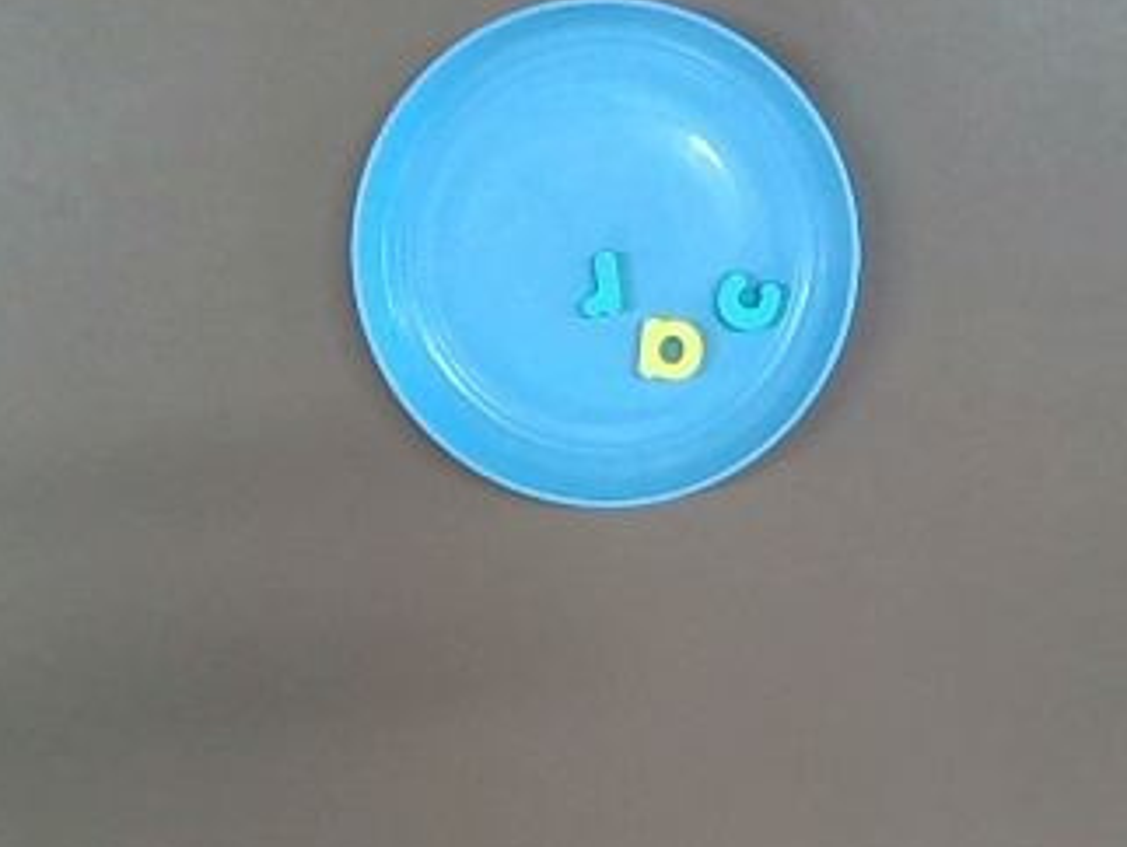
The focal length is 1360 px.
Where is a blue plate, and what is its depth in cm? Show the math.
Location: (607, 225)
Endpoints: (491, 24), (718, 478)
Apparent span = √((718 − 491)² + (478 − 24)²) = 508 px
True span ≈ 19.8 cm
Distance = focal length × true span / apparent span = 1360 × 19.8 / 508 = 53.0 cm
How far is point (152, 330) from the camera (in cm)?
56.2
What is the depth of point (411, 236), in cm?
54.0
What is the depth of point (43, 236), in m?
0.556
